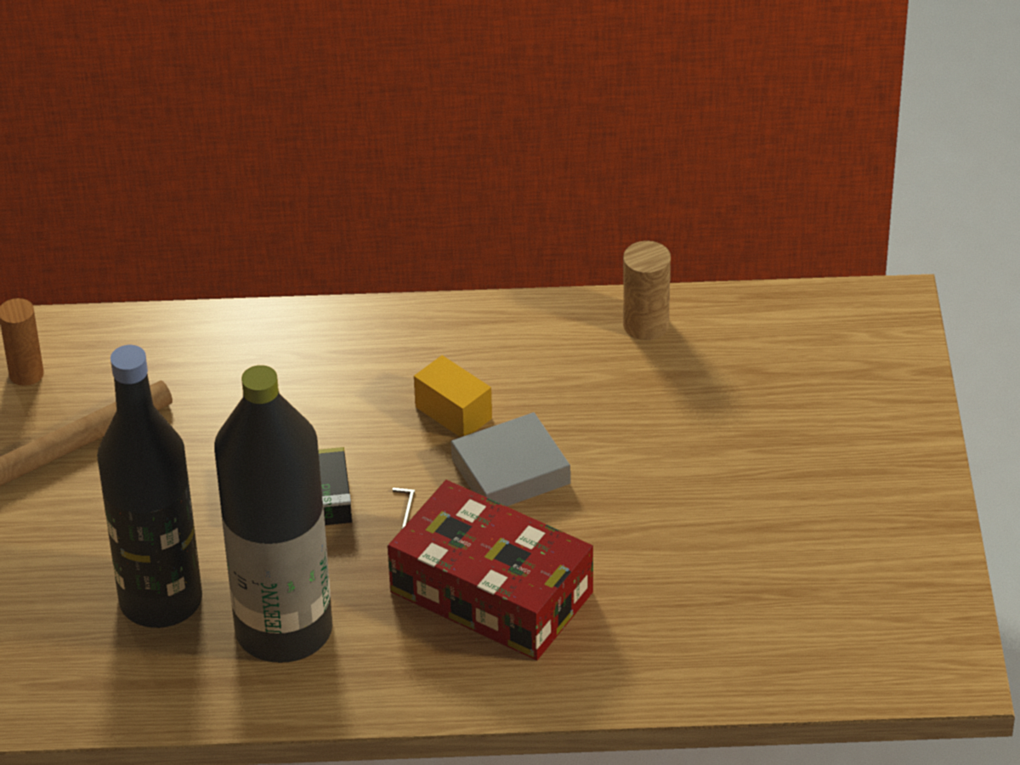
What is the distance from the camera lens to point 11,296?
377.6cm

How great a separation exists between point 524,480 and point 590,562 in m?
0.136

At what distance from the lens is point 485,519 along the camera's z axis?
301.3 cm

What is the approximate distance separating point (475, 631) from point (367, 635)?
96 millimetres

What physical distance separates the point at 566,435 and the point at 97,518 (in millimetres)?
446

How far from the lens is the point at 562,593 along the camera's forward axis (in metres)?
2.968

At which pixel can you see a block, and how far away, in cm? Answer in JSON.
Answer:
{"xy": [453, 397], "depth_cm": 315.6}

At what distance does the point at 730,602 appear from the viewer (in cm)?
302.3

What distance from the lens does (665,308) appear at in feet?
10.665

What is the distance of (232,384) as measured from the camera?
323.3cm

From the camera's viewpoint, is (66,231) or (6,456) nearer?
(6,456)

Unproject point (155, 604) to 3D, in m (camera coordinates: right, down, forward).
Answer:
(-0.316, 0.198, 2.991)

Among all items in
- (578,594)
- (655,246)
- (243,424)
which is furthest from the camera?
(655,246)

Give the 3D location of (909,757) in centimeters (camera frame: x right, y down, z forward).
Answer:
(46.9, 44.1, 395.0)

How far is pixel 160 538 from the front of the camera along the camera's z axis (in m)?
2.933

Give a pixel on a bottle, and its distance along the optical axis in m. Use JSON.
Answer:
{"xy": [147, 503], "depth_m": 2.900}

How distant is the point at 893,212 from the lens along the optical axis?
463.5 centimetres

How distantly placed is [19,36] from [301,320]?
484 mm

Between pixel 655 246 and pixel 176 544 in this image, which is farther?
pixel 655 246
